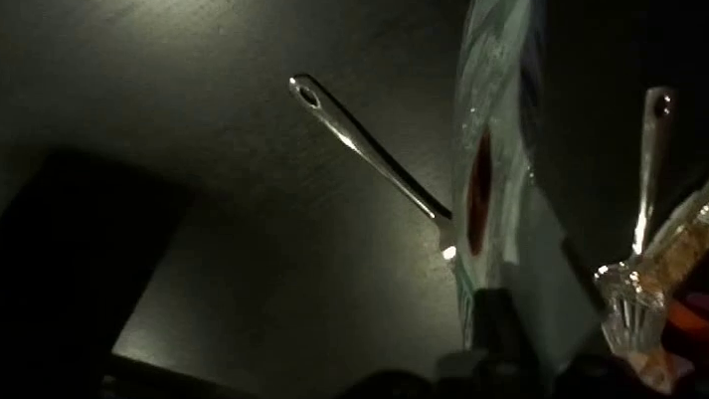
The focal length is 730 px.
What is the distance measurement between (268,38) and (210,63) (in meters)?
0.04

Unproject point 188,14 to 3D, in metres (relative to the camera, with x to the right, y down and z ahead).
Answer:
(-0.102, -0.114, 0.464)

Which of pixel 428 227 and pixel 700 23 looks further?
pixel 428 227

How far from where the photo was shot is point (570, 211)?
1.777 feet

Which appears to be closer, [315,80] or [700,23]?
[700,23]

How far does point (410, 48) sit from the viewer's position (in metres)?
0.46

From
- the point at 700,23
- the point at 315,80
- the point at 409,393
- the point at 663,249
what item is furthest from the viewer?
the point at 663,249

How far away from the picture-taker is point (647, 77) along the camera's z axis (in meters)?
0.46

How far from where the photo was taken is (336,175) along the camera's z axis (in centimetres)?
54.2

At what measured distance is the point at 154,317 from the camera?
0.69 m

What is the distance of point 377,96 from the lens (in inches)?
19.29

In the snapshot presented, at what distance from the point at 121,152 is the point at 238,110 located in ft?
0.33

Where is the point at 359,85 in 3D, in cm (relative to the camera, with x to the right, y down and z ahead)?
(0.4, -7.5, 48.5)

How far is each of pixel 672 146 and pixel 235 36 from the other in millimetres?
300

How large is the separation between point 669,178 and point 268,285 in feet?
1.10

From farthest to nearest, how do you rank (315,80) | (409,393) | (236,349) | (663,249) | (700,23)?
(236,349) > (663,249) > (315,80) > (700,23) > (409,393)

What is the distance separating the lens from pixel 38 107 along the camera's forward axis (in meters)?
0.53

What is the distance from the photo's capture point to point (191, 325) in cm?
68.7

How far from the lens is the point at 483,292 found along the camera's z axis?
163 millimetres

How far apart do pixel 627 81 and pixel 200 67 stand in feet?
0.91

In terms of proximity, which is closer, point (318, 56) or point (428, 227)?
point (318, 56)

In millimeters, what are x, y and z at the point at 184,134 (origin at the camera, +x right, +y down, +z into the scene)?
(-121, -45, 529)

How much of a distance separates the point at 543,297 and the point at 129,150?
45.5 centimetres
